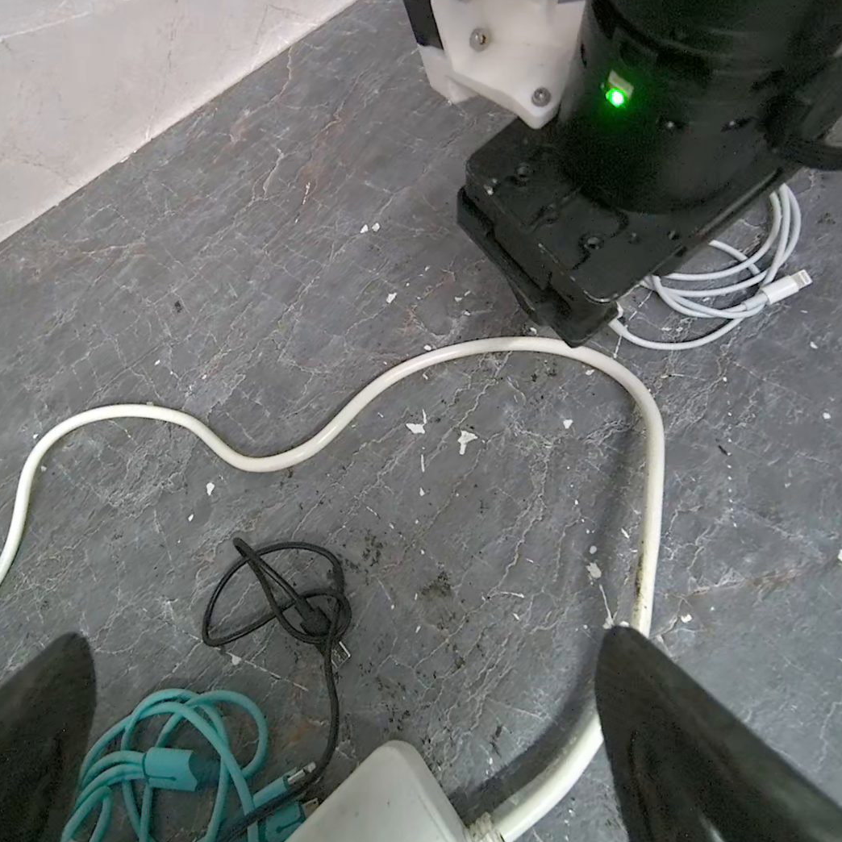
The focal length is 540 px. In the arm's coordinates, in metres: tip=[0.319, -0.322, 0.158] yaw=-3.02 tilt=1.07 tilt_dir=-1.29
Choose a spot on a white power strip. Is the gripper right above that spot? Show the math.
White power strip: pixel (377, 807)
Where the gripper would land: (444, 708)
Error right in the picture: about -0.021 m
Error up in the picture: about -0.027 m
Picture right, in the arm's axes = (cos(yaw), sin(yaw)) = (cos(-3.02), sin(-3.02)) = (-0.993, -0.121)
Picture up, in the arm's axes = (-sin(yaw), cos(yaw)) = (0.121, -0.993)
Move = error right * picture right + error up * picture up = -0.021 * (-0.993, -0.121) + (-0.027) * (0.121, -0.993) = (0.018, 0.029) m
Target = tip + move = (0.319, -0.322) + (0.018, 0.029) = (0.337, -0.293) m
Length of the move = sqrt(0.018^2 + 0.029^2) = 0.034 m
Lined up (within 0.02 m)? 0.034 >= 0.02, so no
